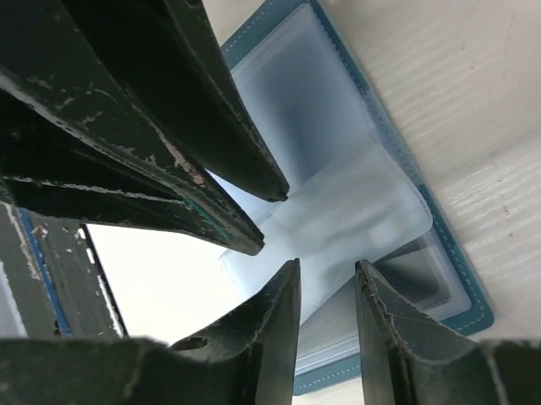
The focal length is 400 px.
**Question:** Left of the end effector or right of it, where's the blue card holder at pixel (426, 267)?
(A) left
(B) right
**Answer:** (B)

